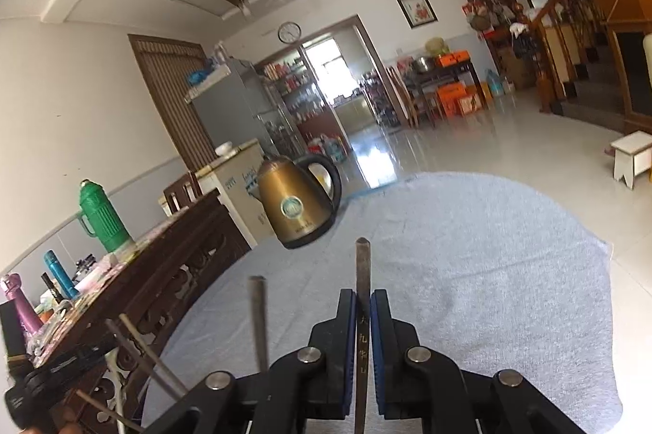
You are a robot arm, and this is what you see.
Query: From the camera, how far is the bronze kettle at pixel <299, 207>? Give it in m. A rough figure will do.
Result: That's 0.68 meters.
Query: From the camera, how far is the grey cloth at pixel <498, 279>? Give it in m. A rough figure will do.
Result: That's 0.35 meters.
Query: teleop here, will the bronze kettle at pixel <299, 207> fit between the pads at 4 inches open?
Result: no
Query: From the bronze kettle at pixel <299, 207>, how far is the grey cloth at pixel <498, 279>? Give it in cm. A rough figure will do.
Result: About 48 centimeters apart.
